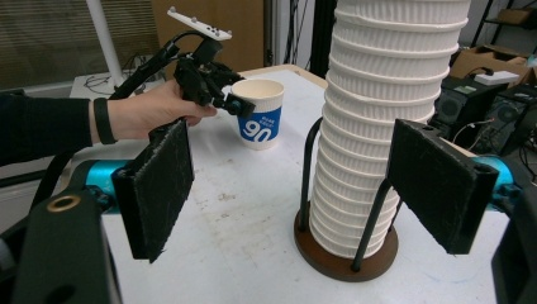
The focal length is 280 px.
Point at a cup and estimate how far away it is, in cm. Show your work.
Position in the image: (245, 88)
Edges: (257, 79), (257, 148)
Size in pixels = 148 - 79 = 69 px
Actual size ≈ 10.9 cm
Distance from the camera = focal length · actual size / size in pixels = 280 · 10.9 / 69 = 44.2 cm
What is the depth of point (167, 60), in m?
0.400
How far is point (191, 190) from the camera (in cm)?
35.7
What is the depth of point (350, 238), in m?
0.243
